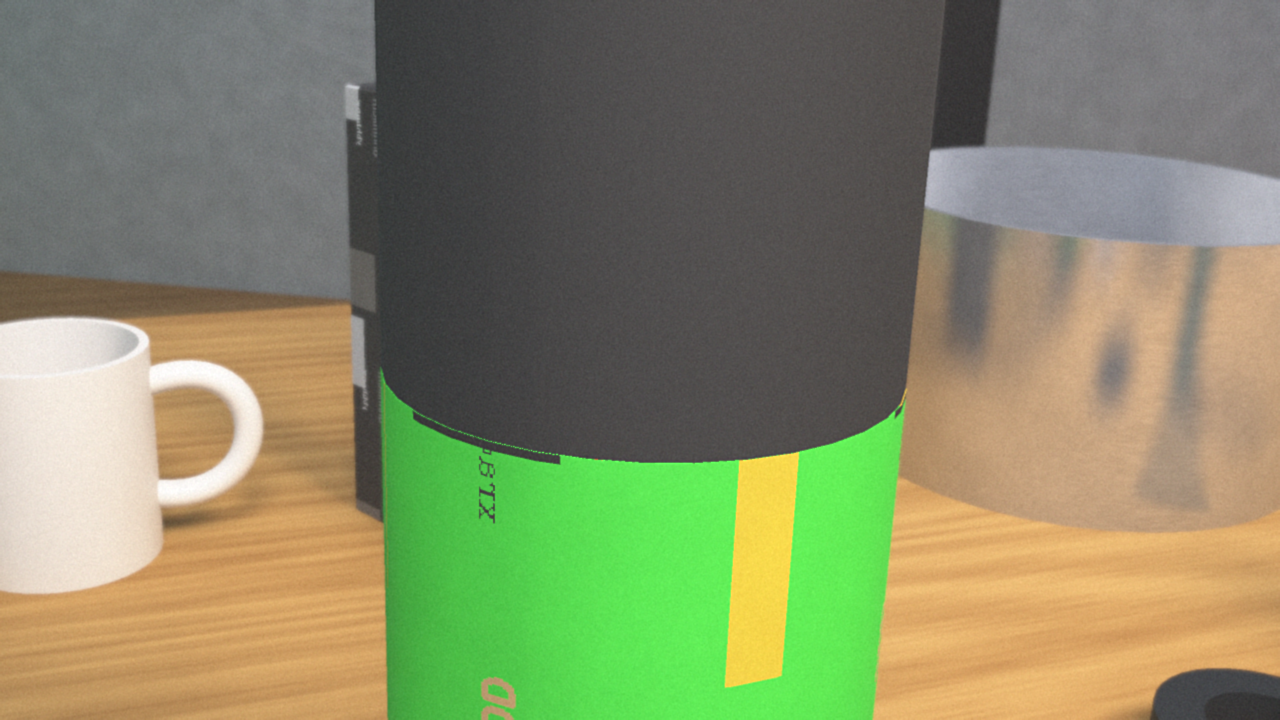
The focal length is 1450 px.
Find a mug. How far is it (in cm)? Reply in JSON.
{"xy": [96, 451], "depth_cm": 47.6}
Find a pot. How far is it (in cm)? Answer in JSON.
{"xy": [1097, 340], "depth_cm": 53.8}
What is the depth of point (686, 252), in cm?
19.5
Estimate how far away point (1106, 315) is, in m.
0.534
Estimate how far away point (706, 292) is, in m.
0.197
